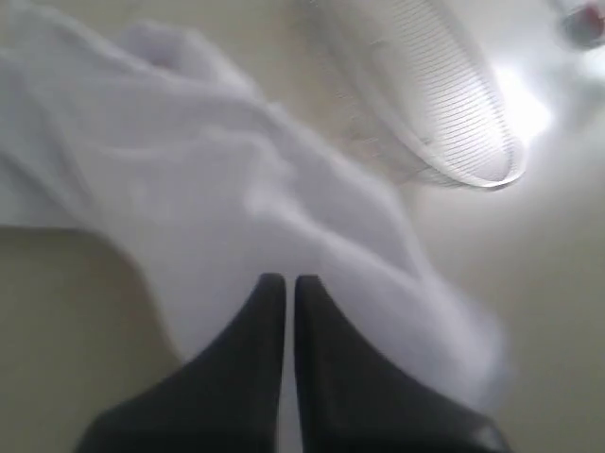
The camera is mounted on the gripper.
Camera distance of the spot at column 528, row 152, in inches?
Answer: About 20.7 in.
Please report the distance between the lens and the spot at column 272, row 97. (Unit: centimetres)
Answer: About 37.4 cm.
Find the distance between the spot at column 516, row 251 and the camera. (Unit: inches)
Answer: About 16.8 in.
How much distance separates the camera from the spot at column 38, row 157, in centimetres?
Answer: About 23.7 cm.
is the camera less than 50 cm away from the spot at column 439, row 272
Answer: Yes.
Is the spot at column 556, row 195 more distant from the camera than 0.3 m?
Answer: Yes.
